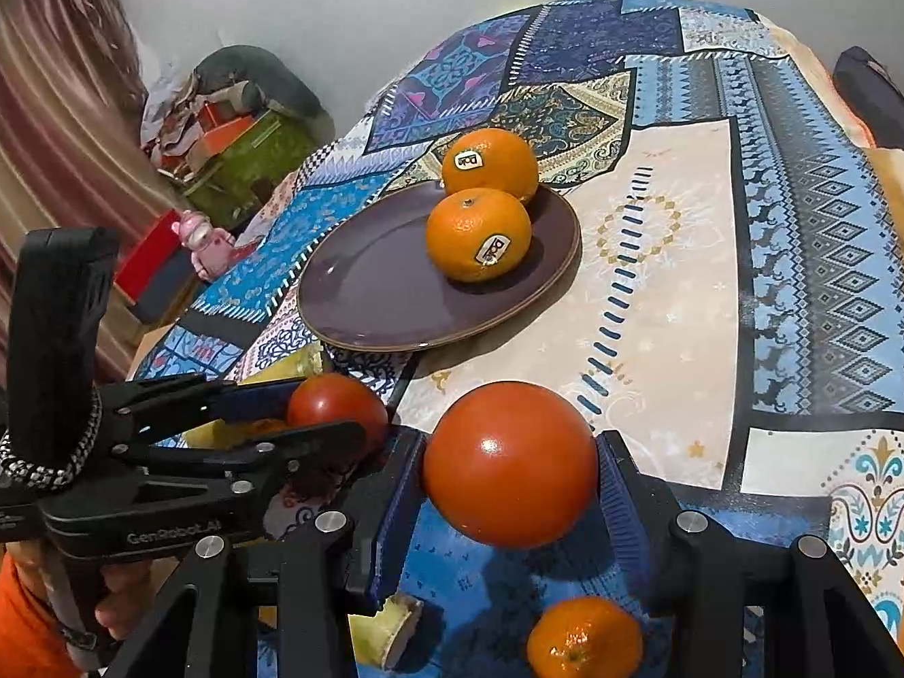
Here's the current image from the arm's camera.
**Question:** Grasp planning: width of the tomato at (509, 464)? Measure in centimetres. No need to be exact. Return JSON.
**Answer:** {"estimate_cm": 5}

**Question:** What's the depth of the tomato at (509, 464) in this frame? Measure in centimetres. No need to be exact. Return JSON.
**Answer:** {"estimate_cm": 10}

